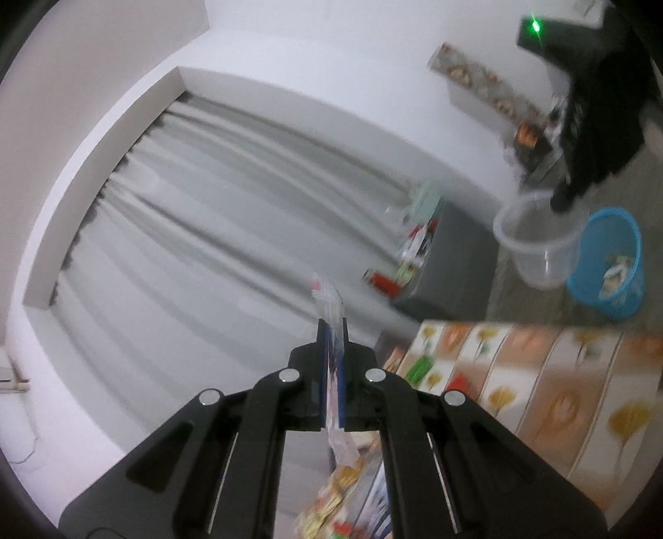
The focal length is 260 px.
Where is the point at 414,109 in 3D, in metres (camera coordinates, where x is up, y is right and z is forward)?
(0.885, 0.461, 1.203)

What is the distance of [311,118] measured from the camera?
1.283 metres

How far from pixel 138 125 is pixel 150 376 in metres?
1.749

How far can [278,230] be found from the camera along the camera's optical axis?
1.310 meters

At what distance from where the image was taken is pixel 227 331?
46.76 inches

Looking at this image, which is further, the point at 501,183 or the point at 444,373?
the point at 501,183

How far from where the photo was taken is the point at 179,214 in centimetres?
123.7

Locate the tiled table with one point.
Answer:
[551,398]

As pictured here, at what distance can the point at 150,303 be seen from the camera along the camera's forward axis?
1.160m

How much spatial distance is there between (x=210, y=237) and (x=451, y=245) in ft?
4.032

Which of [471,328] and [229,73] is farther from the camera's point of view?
[229,73]

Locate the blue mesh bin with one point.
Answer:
(609, 265)

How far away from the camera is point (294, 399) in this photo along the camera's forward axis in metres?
0.073

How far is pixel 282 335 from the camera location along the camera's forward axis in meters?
1.208

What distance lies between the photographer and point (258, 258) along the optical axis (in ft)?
4.080

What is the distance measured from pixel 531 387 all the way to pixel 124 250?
184.9 centimetres

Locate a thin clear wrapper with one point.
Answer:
(330, 301)

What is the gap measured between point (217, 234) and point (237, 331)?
0.513 meters

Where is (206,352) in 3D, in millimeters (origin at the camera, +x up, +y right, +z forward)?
(-454, -653, 1150)

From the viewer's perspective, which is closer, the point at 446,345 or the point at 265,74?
the point at 446,345
